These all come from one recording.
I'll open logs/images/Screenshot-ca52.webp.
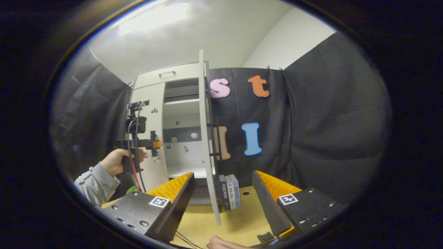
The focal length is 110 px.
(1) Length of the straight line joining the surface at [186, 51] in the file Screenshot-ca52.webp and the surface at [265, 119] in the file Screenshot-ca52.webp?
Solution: Approximately 2107 millimeters.
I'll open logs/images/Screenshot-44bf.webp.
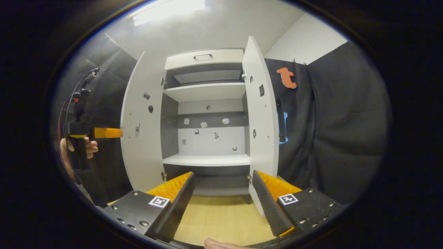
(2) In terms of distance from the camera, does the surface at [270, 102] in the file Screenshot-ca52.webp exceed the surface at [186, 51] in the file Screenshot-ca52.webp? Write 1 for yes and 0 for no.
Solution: 0
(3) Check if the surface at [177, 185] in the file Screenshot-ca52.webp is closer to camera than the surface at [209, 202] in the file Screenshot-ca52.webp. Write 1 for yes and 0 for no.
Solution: 1
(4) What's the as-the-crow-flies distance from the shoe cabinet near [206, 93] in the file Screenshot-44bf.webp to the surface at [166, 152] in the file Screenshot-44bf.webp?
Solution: Approximately 492 millimeters.
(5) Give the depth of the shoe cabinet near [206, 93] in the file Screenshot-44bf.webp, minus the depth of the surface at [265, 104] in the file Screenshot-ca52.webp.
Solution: -320 millimeters.
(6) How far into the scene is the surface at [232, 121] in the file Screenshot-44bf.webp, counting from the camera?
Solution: Approximately 810 millimeters.
